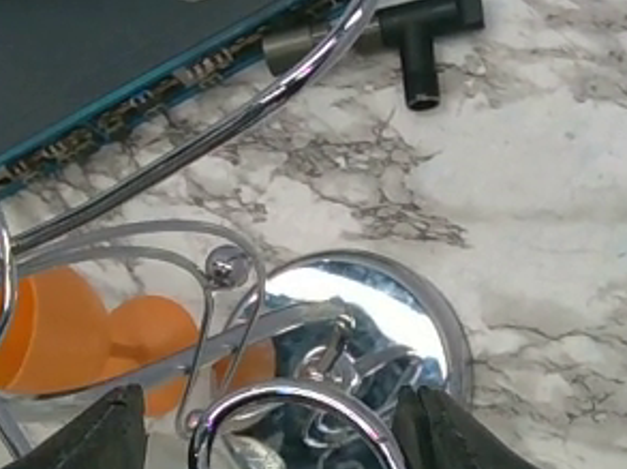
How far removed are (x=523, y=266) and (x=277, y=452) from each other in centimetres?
17.1

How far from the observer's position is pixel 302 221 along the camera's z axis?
19.72 inches

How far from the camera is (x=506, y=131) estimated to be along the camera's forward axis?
0.475 metres

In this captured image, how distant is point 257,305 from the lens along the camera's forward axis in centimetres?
46.1

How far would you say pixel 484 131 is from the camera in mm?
479

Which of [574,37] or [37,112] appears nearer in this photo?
[574,37]

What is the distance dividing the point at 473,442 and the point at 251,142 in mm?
425

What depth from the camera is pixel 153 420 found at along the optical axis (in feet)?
1.631

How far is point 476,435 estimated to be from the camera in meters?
0.114

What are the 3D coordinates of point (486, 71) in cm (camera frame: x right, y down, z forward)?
(9.9, -9.2, 48.7)

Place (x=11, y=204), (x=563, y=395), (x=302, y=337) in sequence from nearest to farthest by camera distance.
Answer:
(x=563, y=395), (x=302, y=337), (x=11, y=204)

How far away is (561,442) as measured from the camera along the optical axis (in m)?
0.426

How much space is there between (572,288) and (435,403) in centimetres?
33.3

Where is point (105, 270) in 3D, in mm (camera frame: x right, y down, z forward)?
(-133, 24, 536)

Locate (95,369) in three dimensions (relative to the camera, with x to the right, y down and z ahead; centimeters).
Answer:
(-10.7, 6.6, 40.8)

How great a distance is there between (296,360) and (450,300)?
92 mm

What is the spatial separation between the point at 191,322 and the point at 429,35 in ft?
0.708

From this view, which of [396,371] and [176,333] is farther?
[176,333]

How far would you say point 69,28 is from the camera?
1.753 ft

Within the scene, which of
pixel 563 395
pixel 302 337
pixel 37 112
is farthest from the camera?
pixel 37 112

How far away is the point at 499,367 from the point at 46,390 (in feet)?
0.760

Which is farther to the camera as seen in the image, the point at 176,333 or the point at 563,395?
the point at 176,333

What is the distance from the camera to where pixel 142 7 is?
520mm
